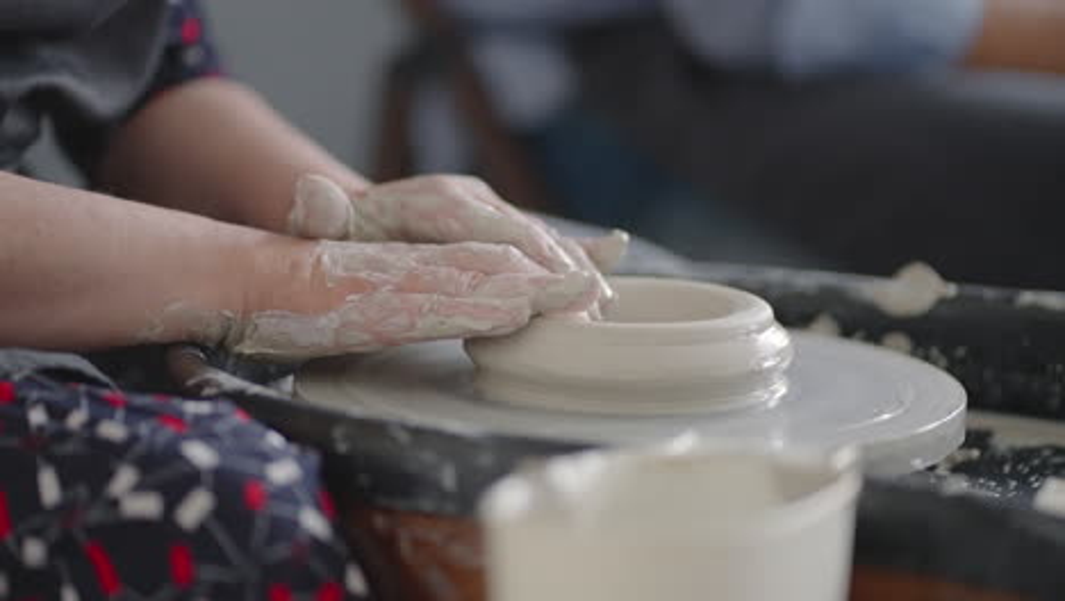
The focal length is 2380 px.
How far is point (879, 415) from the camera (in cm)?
107.8
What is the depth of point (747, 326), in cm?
107.4
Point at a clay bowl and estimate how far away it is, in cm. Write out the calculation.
Pixel: (642, 353)
Edges: (479, 369), (790, 342)
Apparent size = sqrt((790 - 479)^2 + (369 - 342)^2) = 312 px
Physical size ≈ 14.0 cm
Depth = focal length * physical size / apparent size = 2380 * 14.0 / 312 = 106.8 cm
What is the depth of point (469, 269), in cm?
107.2
